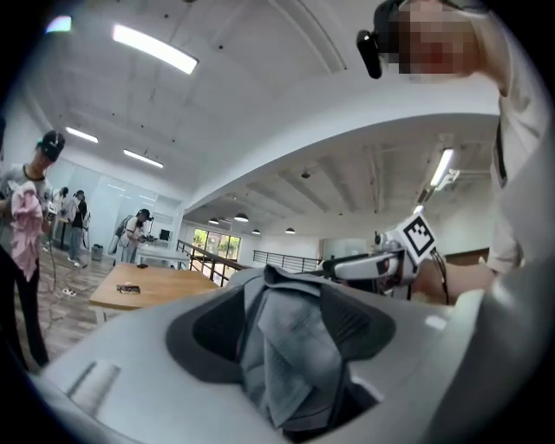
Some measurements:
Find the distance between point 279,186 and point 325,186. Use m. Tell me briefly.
It's about 1.74 meters.

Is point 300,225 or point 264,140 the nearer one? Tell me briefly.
Should be point 264,140.

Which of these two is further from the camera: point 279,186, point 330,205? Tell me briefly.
That would be point 330,205.

